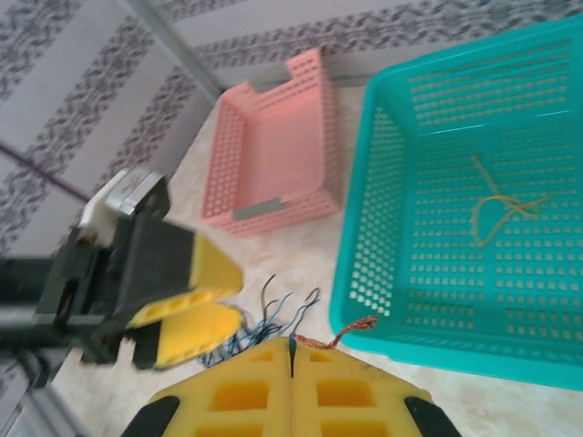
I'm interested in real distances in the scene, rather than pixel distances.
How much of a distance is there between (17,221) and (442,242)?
708 millimetres

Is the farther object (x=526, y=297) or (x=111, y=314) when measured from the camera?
(x=526, y=297)

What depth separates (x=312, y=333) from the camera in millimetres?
457

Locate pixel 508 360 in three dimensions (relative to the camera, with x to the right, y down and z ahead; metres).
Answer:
(0.157, 0.100, 0.256)

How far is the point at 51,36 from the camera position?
0.629m

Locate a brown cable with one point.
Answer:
(364, 323)

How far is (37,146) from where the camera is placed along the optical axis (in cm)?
64.3

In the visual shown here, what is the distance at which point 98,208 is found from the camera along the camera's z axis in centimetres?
22.7

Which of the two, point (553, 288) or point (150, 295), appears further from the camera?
point (553, 288)

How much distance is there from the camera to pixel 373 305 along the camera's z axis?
383 millimetres

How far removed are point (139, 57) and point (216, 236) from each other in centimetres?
43.7

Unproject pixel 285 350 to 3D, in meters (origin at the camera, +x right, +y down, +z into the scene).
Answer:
(-0.001, 0.030, 0.082)

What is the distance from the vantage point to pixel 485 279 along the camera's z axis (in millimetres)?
381

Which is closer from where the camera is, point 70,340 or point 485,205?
point 70,340

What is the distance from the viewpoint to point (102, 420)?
22.30 inches

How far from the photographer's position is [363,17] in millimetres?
550

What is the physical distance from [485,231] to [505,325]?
0.105 m

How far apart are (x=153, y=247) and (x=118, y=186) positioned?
86 millimetres
